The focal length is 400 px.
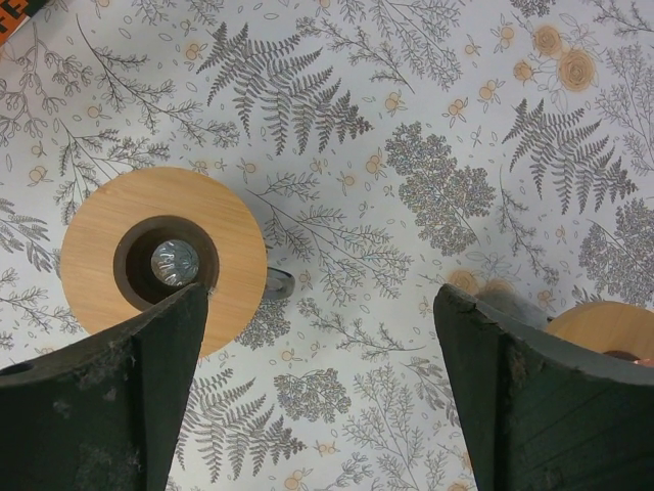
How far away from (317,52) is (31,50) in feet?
0.76

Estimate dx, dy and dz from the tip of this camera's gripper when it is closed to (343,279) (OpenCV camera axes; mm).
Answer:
(19, 12, 218)

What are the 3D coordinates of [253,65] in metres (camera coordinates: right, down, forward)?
(-0.062, -0.156, 0.344)

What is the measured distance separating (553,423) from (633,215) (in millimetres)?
438

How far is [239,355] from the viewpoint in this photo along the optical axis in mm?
357

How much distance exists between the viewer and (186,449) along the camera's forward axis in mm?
354

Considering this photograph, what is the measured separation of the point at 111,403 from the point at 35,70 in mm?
349

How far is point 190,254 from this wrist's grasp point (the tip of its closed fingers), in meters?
0.14

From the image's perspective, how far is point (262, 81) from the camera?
1.136 ft

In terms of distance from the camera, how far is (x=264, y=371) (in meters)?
0.36

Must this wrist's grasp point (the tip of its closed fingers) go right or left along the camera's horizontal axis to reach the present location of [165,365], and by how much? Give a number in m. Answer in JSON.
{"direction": "left", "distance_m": 0.042}

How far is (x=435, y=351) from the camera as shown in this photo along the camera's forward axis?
0.39 meters

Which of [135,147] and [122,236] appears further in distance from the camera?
[135,147]

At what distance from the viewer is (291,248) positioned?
1.176 feet

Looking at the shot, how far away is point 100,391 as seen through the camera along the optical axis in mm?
79

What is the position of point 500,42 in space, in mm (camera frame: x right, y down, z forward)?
(166, -194, 376)

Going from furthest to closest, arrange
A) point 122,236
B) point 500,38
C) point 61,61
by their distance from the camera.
point 500,38
point 61,61
point 122,236

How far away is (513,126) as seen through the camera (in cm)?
38.3

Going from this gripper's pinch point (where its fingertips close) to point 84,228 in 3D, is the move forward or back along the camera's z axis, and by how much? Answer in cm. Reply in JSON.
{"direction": "forward", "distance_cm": 8.2}

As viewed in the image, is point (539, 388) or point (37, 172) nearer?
point (539, 388)

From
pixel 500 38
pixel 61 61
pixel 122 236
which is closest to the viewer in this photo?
pixel 122 236

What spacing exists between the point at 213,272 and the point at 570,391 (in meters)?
0.21

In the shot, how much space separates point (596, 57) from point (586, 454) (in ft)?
1.49

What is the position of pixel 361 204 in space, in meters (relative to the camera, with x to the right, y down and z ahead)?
(0.033, -0.039, 0.366)

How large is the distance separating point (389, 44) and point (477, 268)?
22.4 cm

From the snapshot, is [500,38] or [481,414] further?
[500,38]

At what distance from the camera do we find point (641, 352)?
0.830 feet
